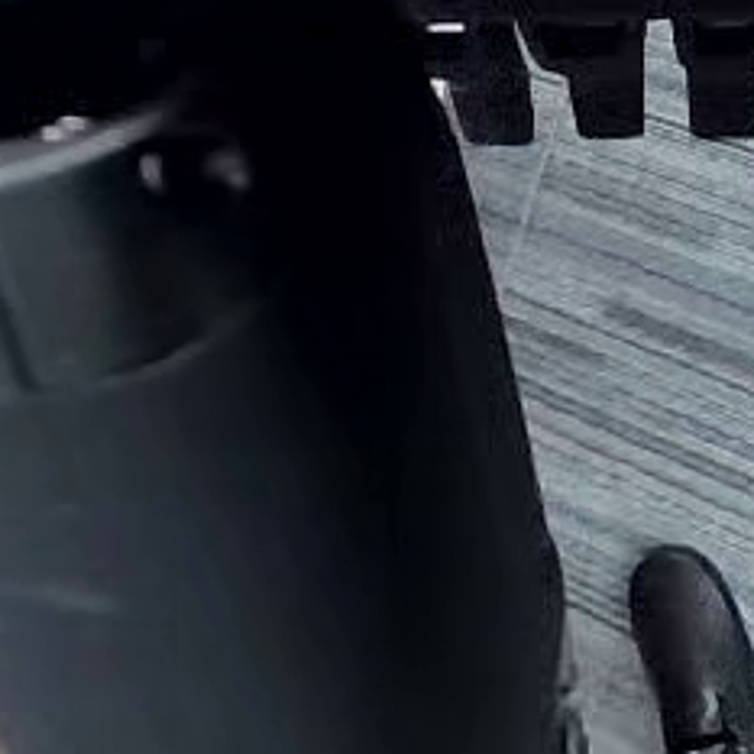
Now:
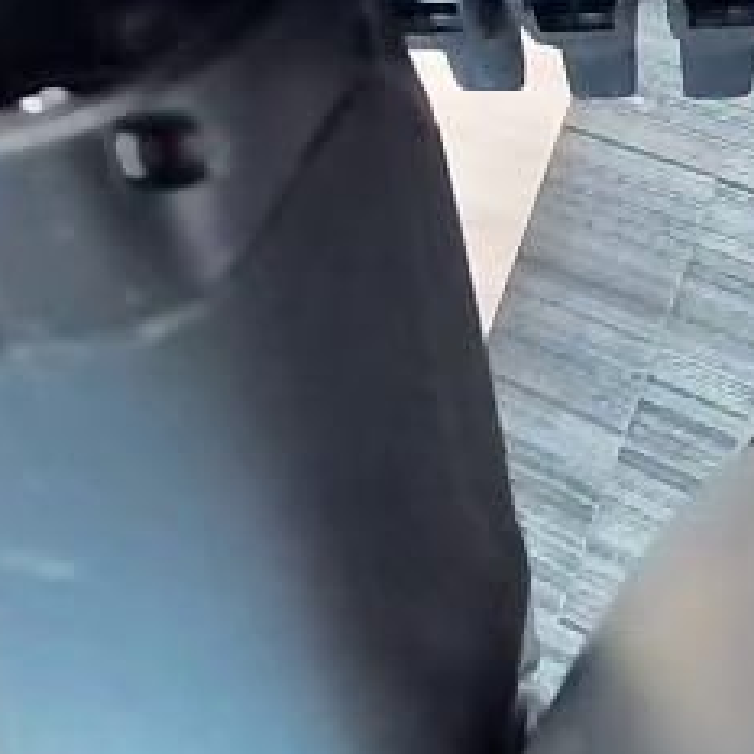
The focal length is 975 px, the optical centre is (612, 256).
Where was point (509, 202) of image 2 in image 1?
hidden
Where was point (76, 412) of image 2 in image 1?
moved
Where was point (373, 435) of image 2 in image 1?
on the gripper
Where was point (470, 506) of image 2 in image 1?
on the gripper
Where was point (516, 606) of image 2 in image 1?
on the gripper
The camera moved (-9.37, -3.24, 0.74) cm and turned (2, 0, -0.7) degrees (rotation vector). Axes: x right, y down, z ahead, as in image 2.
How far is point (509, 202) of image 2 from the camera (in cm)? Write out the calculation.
Match in image 1: hidden, so can't triangulate
Depth by eye ~ 63.2 cm
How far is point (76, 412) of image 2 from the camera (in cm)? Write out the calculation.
Match in image 1: it moved, so can't triangulate
Depth by eye ~ 4.8 cm
